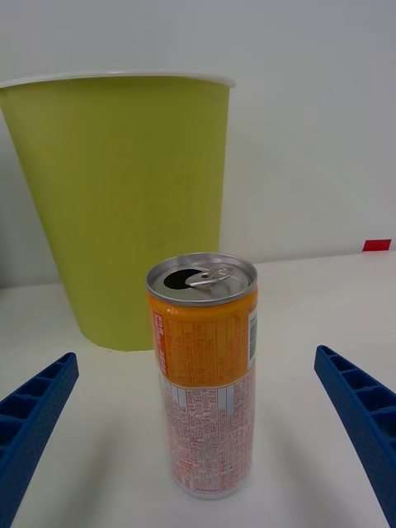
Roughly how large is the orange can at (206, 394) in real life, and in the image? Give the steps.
Actual size ≈ 13.7 cm
Edge pixels: (200, 253), (211, 498)
Size in pixels = √((211 − 200)² + (498 − 253)²) = 245 px
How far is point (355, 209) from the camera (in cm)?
47.5
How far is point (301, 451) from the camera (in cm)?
20.8
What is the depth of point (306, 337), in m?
0.317
